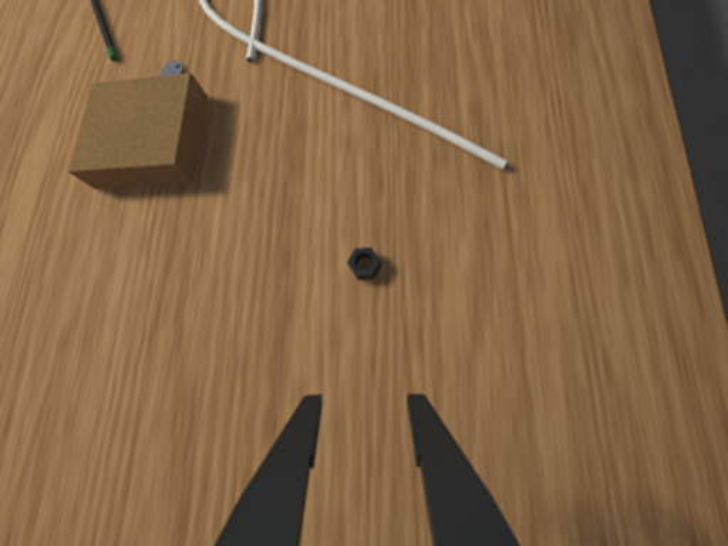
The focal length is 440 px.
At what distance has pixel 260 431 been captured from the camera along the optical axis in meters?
0.274

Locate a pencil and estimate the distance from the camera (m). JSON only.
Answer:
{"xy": [104, 30], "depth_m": 0.399}

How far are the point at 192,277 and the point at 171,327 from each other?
0.123 feet

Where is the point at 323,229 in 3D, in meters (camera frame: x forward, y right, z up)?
(0.310, -0.029, 0.031)

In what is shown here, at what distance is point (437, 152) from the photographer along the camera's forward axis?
0.315 metres

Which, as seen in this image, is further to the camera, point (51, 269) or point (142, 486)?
point (51, 269)

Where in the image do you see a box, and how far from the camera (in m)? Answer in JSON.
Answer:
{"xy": [141, 132], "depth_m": 0.328}

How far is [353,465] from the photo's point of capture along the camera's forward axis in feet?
0.852

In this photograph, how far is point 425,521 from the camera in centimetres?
24.5

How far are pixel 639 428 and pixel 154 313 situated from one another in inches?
12.40

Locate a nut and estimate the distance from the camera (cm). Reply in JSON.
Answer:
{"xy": [361, 255], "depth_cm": 29.3}

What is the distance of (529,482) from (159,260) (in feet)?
0.936

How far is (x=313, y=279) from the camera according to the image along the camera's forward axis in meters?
0.300

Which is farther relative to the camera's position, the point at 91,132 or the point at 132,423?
the point at 91,132

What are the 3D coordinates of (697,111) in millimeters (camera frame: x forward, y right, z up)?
(457, 349, 169)

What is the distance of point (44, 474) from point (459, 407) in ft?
0.897

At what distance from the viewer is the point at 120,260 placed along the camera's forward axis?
0.329 m

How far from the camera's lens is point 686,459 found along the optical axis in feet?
0.771

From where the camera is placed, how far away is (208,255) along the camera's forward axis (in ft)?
1.045
